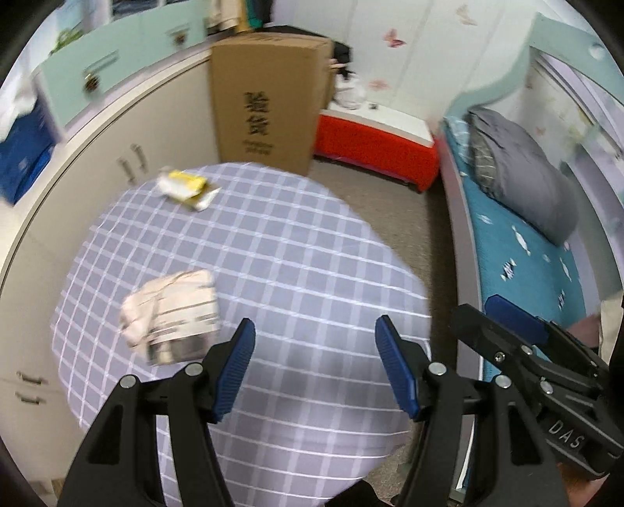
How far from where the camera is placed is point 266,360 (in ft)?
0.85

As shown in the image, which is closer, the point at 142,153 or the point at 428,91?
the point at 142,153

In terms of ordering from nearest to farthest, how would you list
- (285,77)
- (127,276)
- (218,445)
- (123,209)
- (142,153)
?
(218,445), (127,276), (123,209), (142,153), (285,77)

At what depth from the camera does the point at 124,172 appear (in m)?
0.54

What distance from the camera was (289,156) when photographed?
1064 mm

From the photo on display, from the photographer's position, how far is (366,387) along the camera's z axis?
259 mm

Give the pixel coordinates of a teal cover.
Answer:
(527, 250)

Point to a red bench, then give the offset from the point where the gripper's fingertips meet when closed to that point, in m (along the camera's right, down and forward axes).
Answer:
(374, 144), offset (0.354, -0.709, 1.118)

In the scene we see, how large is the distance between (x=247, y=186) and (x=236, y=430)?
36.2 cm

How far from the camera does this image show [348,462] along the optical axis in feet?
0.69

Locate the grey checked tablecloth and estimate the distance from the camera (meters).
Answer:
(296, 250), 0.336 meters

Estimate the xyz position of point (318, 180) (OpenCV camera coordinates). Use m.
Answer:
(0.028, -0.487, 1.398)

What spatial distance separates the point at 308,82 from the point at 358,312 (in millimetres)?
843

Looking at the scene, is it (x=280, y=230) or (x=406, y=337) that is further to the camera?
(x=280, y=230)

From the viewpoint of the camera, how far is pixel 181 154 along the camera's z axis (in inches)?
31.83

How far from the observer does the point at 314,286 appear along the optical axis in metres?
0.31

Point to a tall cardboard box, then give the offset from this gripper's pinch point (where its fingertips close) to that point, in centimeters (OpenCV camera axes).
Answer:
(269, 101), offset (-18.1, -68.1, 67.9)

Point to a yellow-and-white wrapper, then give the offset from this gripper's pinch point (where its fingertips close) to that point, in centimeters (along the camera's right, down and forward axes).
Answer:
[187, 187], offset (-19.1, -14.5, 18.5)

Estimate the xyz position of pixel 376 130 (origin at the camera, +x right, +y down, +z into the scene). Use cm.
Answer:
(35.1, -73.3, 117.5)

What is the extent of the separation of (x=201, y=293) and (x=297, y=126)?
0.89m

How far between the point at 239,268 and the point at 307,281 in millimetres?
93

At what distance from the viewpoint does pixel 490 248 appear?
792mm

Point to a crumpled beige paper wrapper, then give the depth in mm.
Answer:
(172,312), 254 mm
